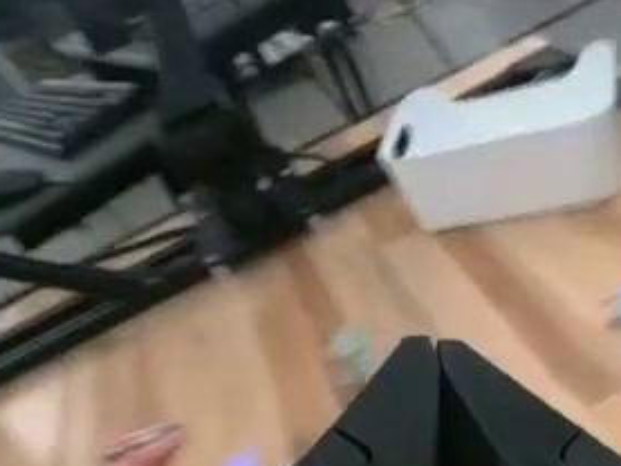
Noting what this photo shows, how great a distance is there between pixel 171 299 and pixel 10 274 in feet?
0.493

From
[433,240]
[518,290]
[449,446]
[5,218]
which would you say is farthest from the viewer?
[5,218]

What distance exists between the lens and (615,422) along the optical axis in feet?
1.328

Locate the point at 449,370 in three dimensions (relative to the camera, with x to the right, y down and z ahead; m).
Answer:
(0.018, 0.018, 0.092)

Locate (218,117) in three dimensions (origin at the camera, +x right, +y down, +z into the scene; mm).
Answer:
(-82, -105, 675)

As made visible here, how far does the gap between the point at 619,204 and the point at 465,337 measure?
170mm

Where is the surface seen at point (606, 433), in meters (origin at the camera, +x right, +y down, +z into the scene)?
(0.168, 0.114, 0.401)

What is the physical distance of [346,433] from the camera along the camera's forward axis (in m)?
0.074

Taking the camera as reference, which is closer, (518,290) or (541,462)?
(541,462)

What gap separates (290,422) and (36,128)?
825mm

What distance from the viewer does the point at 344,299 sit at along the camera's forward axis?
24.36 inches

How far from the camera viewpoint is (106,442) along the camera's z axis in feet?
1.967

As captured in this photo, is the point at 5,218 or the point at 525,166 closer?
the point at 525,166

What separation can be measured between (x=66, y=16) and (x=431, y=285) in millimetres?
326

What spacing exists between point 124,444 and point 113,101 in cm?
64.9

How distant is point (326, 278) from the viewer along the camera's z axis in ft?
2.156

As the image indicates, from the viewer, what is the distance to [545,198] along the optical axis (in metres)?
0.583

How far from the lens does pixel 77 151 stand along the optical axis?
1063mm

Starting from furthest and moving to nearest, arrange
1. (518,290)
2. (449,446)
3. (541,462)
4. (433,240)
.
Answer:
1. (433,240)
2. (518,290)
3. (449,446)
4. (541,462)

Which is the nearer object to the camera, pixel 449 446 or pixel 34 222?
pixel 449 446

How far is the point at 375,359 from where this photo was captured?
538mm

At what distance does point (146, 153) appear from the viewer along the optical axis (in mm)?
1015

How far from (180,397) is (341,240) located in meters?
0.208
